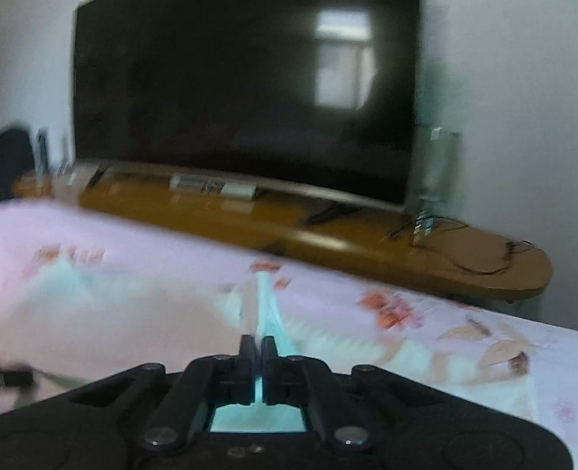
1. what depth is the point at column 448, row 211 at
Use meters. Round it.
Approximately 0.94 meters.
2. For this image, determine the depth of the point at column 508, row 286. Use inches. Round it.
About 23 inches from the camera.
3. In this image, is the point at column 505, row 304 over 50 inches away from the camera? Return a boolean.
false
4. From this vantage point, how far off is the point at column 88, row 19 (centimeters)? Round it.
Its depth is about 85 centimeters.
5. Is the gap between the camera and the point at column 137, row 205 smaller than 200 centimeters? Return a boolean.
true
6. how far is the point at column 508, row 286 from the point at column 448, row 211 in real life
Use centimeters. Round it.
About 40 centimeters, straight-line.
